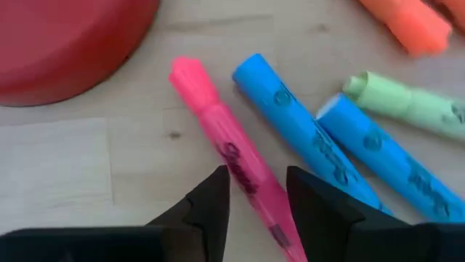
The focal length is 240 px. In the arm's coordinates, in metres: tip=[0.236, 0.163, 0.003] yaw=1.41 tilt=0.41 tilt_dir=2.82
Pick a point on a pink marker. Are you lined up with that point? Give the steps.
Pink marker: pixel (229, 156)
Where the gripper would land: (255, 174)
Gap right in the image ≈ -0.012 m
Gap up in the image ≈ 0.009 m
Image right, in the arm's axes = (cos(yaw), sin(yaw)) = (cos(1.41), sin(1.41)) = (0.160, 0.987)
Image up, in the arm's axes = (-sin(yaw), cos(yaw)) = (-0.987, 0.160)
Move = gap right × image right + gap up × image up = -0.012 × (0.160, 0.987) + 0.009 × (-0.987, 0.160) = (-0.011, -0.010) m
Target = tip + move = (0.236, 0.163) + (-0.011, -0.010) = (0.225, 0.153) m
Length of the move = √((-0.011)² + (-0.010)²) = 0.015 m
Lined up (within 0.02 m)? 0.015 < 0.02, so yes
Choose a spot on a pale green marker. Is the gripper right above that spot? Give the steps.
Pale green marker: pixel (407, 102)
Where the gripper would land: (255, 174)
Gap right in the image ≈ 0.078 m
Gap up in the image ≈ 0.035 m
Image right, in the arm's axes = (cos(yaw), sin(yaw)) = (cos(1.41), sin(1.41)) = (0.160, 0.987)
Image up, in the arm's axes = (-sin(yaw), cos(yaw)) = (-0.987, 0.160)
Move = gap right × image right + gap up × image up = 0.078 × (0.160, 0.987) + 0.035 × (-0.987, 0.160) = (-0.022, 0.083) m
Target = tip + move = (0.236, 0.163) + (-0.022, 0.083) = (0.214, 0.246) m
Length of the move = √((-0.022)² + 0.083²) = 0.086 m
Lined up (within 0.02 m)? 0.086 ≥ 0.02, so no
